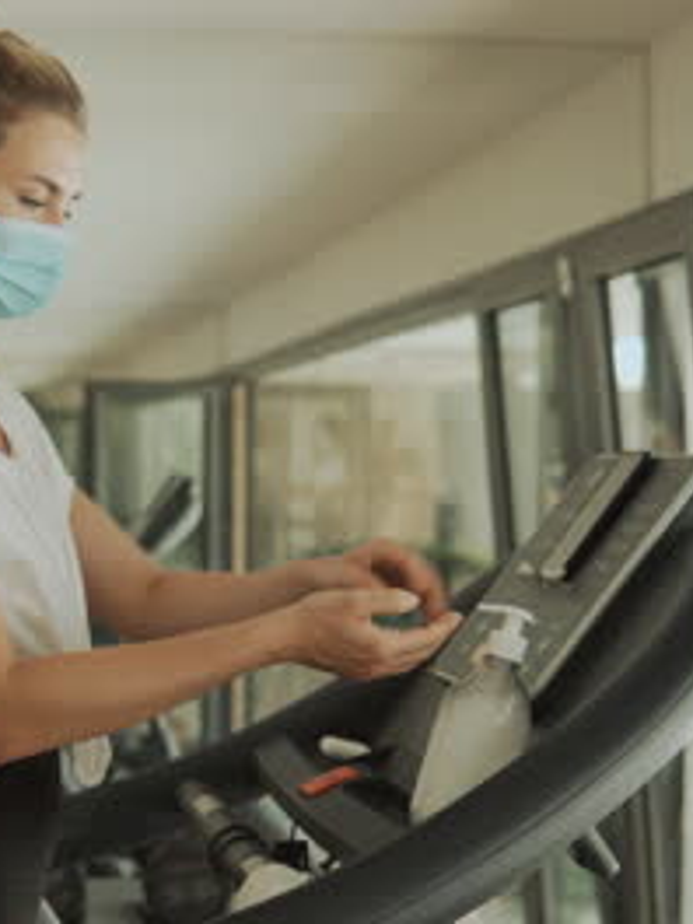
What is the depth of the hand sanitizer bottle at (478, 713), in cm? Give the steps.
Opposite edges: (494, 603), (426, 820)
Actual size ≈ 17.0 cm
Apparent size = √((494 - 426)² + (820 - 603)²) = 227 px
Focal length ≈ 1460 px
Distance from the camera = focal length × actual size / apparent size = 1460 × 17.0 / 227 = 109.3 cm
